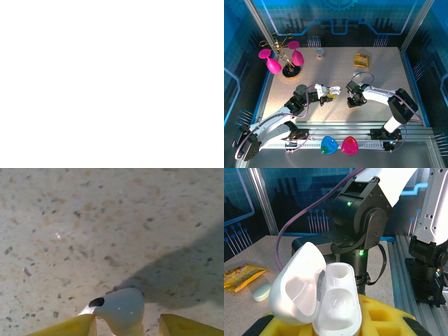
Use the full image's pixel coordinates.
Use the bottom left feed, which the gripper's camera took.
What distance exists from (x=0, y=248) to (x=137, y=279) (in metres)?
0.058

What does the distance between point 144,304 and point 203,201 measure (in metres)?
0.046

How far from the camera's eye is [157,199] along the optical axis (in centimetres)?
8.2

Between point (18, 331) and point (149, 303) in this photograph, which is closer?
point (149, 303)

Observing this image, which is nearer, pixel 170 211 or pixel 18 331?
pixel 170 211

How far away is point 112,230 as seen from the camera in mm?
91

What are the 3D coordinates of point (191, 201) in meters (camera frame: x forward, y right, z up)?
(0.080, 0.026, 0.016)

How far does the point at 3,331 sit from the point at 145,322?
0.231ft

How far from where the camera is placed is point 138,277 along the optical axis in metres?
0.096

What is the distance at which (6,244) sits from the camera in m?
0.105

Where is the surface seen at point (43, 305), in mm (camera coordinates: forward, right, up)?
(114, -30, -23)

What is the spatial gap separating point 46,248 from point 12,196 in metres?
0.023

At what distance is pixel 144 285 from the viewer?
97 mm

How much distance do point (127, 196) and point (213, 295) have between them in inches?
1.88

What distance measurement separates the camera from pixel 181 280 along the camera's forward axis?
9.3 cm

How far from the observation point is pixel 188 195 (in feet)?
0.259

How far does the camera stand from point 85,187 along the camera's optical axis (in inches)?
3.40

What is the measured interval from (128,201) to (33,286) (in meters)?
0.056

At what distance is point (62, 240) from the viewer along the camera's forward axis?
0.097 m

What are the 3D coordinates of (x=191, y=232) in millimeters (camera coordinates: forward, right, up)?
(84, 27, 6)
